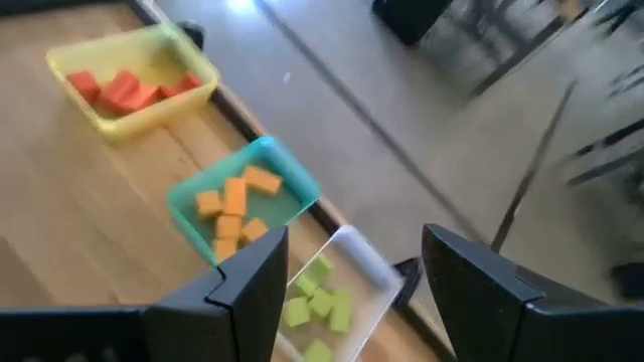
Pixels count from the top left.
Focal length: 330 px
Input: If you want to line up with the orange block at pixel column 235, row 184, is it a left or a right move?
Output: Left
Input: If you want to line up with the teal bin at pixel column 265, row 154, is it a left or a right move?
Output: Left
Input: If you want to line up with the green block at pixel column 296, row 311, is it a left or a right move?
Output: Left
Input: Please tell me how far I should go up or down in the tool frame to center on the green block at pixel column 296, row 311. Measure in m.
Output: 0.281 metres down
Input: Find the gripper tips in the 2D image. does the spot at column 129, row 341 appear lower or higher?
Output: Lower
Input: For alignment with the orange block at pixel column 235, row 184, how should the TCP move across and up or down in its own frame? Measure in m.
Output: 0.151 metres left / 0.119 metres down
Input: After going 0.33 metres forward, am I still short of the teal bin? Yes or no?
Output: Yes
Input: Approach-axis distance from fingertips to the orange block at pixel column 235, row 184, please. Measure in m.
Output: 0.362 metres
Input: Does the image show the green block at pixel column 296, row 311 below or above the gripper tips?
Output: Below
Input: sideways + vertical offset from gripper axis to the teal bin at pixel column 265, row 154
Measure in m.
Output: 0.115 metres left / 0.088 metres down
